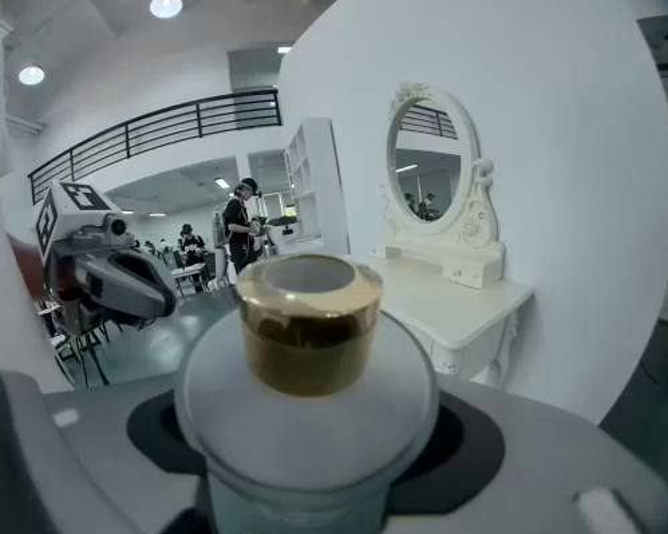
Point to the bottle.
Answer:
(308, 335)

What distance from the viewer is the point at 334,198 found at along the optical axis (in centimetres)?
186.7

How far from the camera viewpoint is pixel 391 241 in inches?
46.86

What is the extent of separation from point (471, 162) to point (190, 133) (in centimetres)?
472.5

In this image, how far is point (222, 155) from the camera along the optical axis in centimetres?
335.6

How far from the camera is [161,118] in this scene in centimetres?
272.0

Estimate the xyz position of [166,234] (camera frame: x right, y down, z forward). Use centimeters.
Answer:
(-456.8, -91.7, 446.6)

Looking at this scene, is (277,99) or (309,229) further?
(277,99)

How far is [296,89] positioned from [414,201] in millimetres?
2647

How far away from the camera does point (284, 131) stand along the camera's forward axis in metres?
3.563

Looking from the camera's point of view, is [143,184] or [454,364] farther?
[143,184]

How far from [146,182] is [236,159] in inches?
86.47

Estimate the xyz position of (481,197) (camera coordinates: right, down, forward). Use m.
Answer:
(0.556, -0.259, 0.666)

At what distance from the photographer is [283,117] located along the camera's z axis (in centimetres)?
334.4

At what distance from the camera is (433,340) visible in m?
0.499

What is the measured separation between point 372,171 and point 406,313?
3.550ft

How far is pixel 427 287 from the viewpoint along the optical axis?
748 mm

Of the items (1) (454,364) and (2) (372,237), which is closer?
(1) (454,364)
